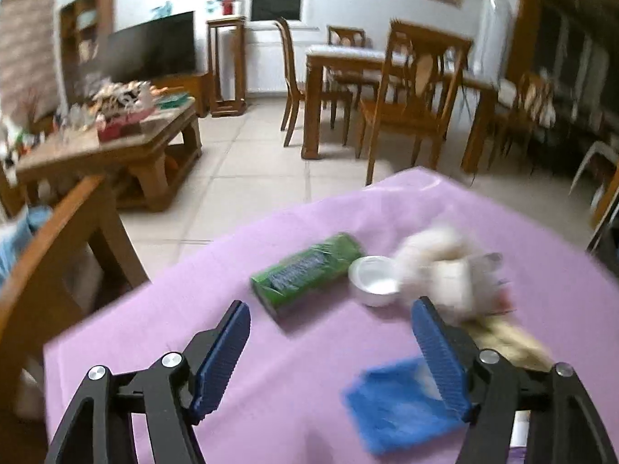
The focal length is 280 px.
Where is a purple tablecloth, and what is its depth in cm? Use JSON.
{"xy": [256, 384], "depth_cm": 14.5}
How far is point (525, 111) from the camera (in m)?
2.121
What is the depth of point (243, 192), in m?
1.570
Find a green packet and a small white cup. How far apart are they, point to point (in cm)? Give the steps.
Green packet: at (308, 274), depth ≈ 18.9 cm
Small white cup: at (374, 281), depth ≈ 20.0 cm
Gap across the image ≈ 4.7 cm
Depth gap = 20.0 - 18.9 = 1.1 cm
Distance = √(gap across the image² + depth gap²) = √(4.7² + 1.1²) = 4.8 cm
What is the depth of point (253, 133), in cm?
227.7
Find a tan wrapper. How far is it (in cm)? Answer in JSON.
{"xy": [506, 338], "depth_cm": 13.5}
